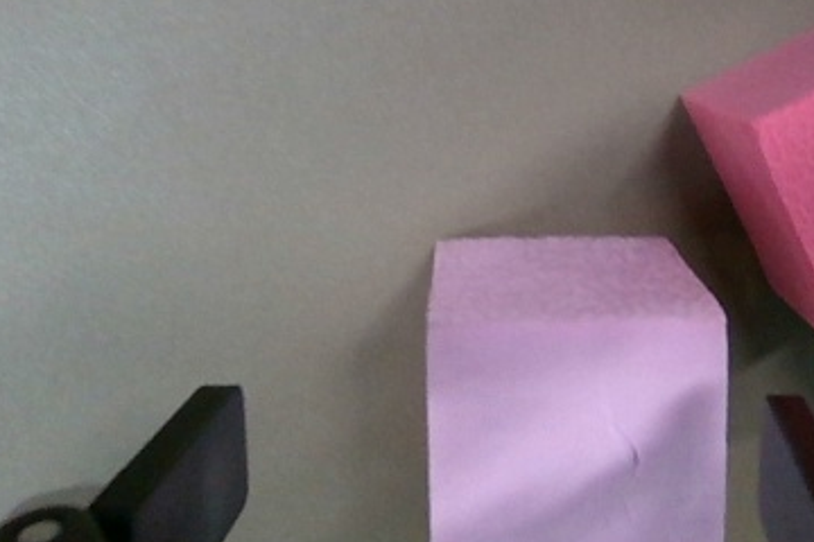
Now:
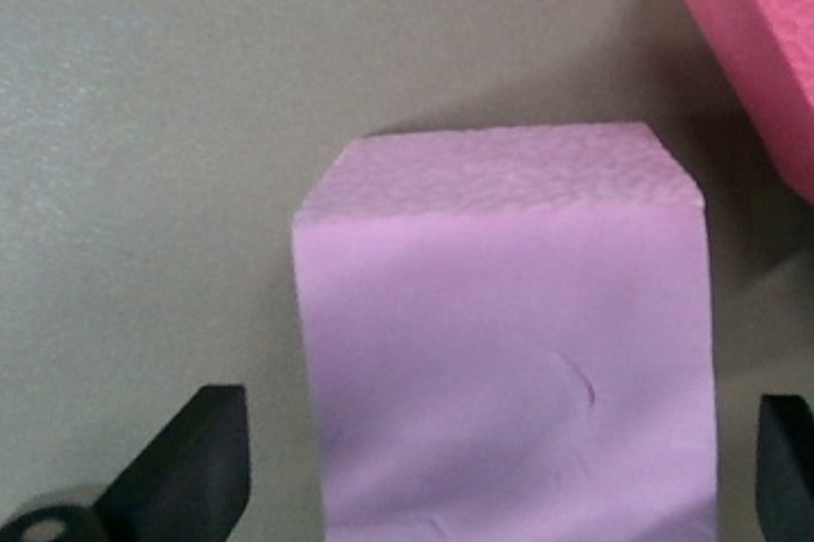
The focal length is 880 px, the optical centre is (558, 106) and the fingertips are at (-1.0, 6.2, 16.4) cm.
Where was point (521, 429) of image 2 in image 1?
[582, 483]
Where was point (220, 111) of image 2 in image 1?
[331, 212]
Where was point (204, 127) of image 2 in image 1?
[319, 223]
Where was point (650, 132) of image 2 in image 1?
[672, 248]
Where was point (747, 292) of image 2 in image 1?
[745, 373]
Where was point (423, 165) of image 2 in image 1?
[505, 272]
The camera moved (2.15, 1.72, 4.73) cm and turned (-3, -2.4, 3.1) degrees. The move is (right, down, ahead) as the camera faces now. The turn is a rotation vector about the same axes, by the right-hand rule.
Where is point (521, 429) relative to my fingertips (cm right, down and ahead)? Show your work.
Match in image 1: (582, 483)
Lens distortion: small
Without the rotation = (582, 483) rotated by (3, 2.4, -3.1) degrees = (637, 428)
Parallax in x = 637 - 521 = 116 px
Pixels from centre = 637 - 558 = 79 px
Depth = (focal length × move right - pixels from centre × move ahead) / parallax = (880 × 2.15 - 79 × 4.73) / 116 = (1892 - 373.67) / 116 = 1518.33 / 116 = 13.1 cm
Right of the camera = (x - centre x) × depth / focal length = (521 - 558) × 13.1 / 880 = -0.6 cm
Down from the camera = (y - centre y) × depth / focal length = (429 - 106) × 13.1 / 880 = 4.8 cm
From the fingertips = (right, down, depth) - fingertips = (-0.6, 4.8, 13.1) - (-1.0, 6.2, 16.4) = (0.4, -1.4, -3.3) cm
Between the fingers? maybe
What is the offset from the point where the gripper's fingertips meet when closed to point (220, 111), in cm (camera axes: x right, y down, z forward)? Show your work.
Match in image 1: (331, 212)
Lens distortion: small
Without the rotation = (331, 212) rotated by (3, 2.4, -3.1) degrees = (376, 176)
Parallax in x = 376 - 220 = 156 px
Pixels from centre = 376 - 558 = -182 px
Depth = (focal length × move right - pixels from centre × move ahead) / parallax = (880 × 2.15 - (-182) × 4.73) / 156 = (1892 - (-860.86)) / 156 = 2752.86 / 156 = 17.6 cm
Right of the camera = (x - centre x) × depth / focal length = (220 - 558) × 17.6 / 880 = -6.8 cm
Down from the camera = (y - centre y) × depth / focal length = (111 - 106) × 17.6 / 880 = 0.1 cm
From the fingertips = (right, down, depth) - fingertips = (-6.8, 0.1, 17.6) - (-1.0, 6.2, 16.4) = (-5.8, -6.1, 1.2) cm
Between the fingers? no
